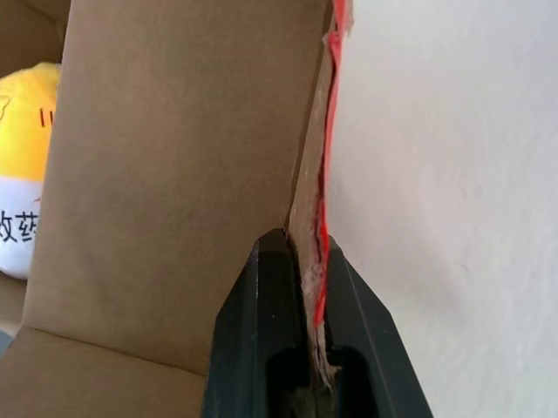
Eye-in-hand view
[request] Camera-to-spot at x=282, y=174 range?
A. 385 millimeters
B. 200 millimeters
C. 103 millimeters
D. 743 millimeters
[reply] C. 103 millimeters
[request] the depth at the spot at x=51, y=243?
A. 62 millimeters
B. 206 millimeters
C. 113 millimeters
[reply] C. 113 millimeters
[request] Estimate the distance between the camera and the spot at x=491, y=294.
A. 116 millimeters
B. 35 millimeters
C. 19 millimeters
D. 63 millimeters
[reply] A. 116 millimeters
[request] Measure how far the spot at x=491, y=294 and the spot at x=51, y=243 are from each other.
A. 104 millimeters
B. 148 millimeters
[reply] B. 148 millimeters
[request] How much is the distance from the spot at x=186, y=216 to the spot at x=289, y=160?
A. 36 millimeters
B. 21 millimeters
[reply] A. 36 millimeters
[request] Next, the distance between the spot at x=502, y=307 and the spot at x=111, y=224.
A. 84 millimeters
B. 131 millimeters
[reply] B. 131 millimeters
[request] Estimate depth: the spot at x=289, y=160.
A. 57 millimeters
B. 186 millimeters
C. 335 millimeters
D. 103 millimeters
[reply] D. 103 millimeters
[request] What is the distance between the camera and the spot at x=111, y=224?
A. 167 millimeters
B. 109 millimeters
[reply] B. 109 millimeters
